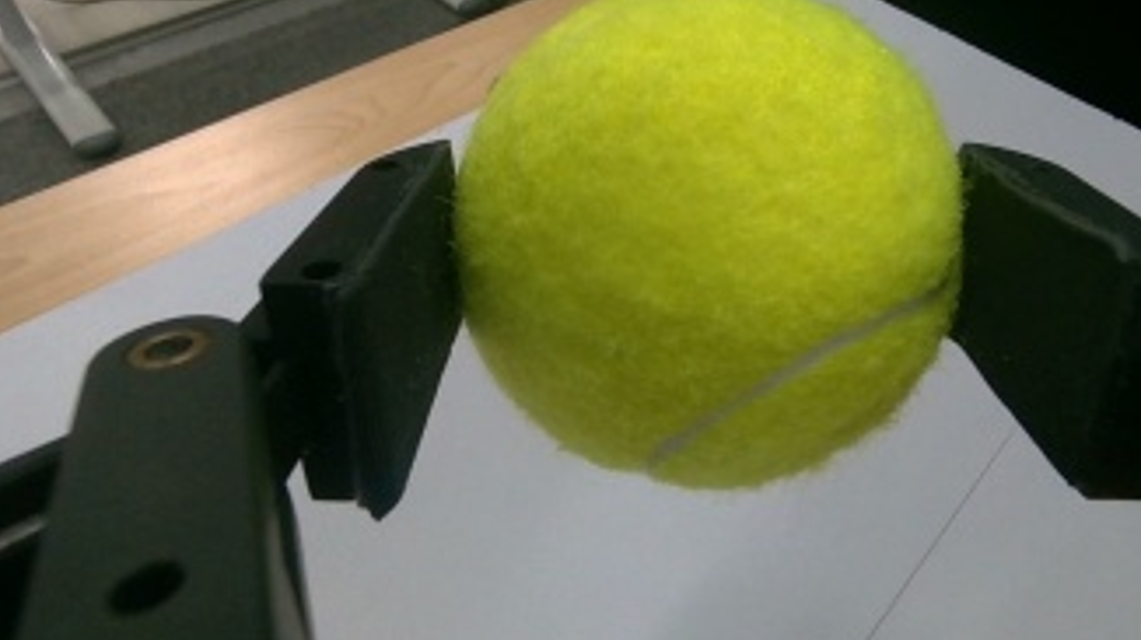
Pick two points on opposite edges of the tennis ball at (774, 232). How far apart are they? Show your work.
Real size ≈ 6.7 cm
Edge pixels: (460, 232), (960, 232)
Apparent size = 960 − 460 = 500 px
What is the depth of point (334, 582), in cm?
23.5
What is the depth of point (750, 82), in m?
0.09
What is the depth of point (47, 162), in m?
1.28
